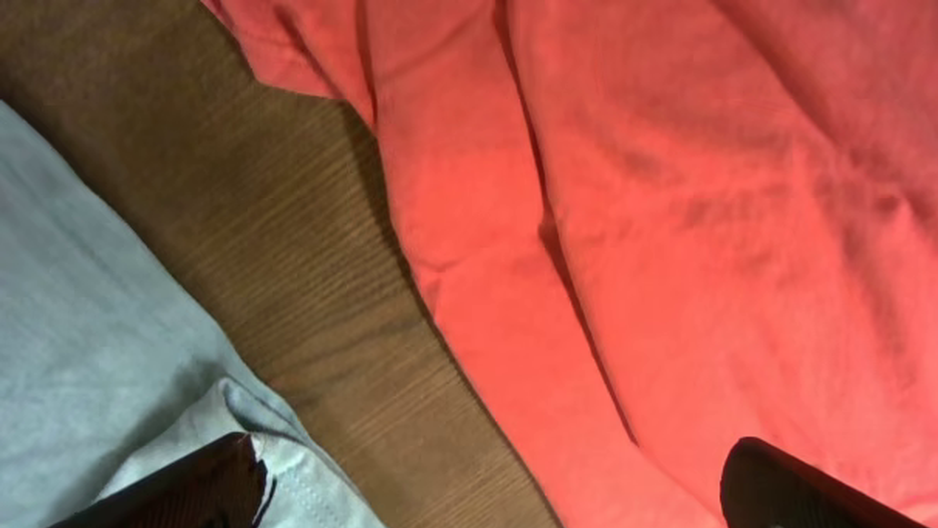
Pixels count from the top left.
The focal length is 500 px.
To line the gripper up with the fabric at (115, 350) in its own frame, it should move 139 mm to the left and 30 mm down.
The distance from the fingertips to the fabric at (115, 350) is 165 mm.
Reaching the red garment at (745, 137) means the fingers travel 102 mm to the right, 39 mm up and 135 mm forward.
